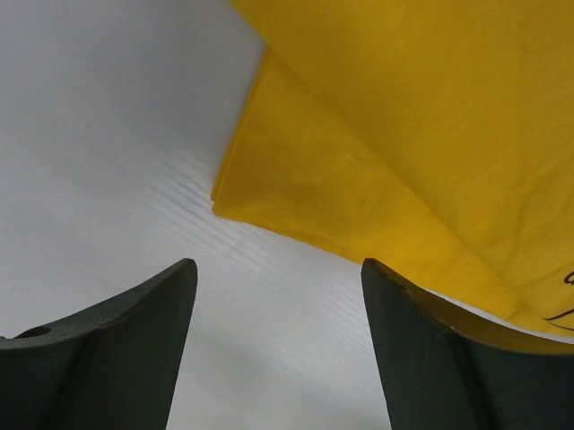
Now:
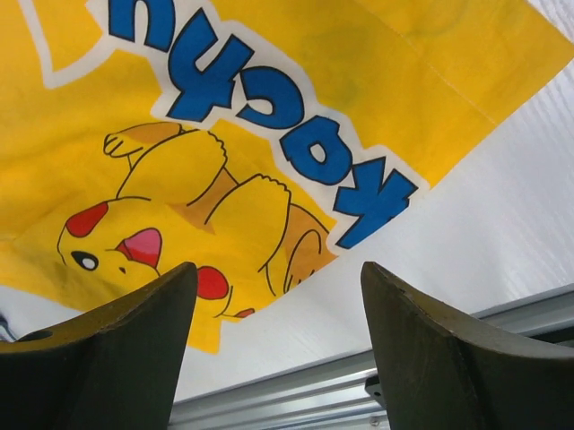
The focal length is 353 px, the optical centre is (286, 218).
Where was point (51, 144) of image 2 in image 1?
hidden
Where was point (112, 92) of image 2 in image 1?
hidden
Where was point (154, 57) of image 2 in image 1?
hidden
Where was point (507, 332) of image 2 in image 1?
on the gripper
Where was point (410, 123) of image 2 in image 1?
hidden
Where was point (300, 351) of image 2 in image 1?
out of view
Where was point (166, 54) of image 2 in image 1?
hidden
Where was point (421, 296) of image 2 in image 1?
on the gripper
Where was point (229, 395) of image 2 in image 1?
out of view
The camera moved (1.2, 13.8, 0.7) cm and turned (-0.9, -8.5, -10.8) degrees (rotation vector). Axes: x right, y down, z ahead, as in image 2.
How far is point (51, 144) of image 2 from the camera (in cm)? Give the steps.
Same point in image 1: hidden, so can't triangulate
Depth ≈ 27.8 cm
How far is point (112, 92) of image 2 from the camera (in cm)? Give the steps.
Same point in image 1: hidden, so can't triangulate
Depth ≈ 23.6 cm
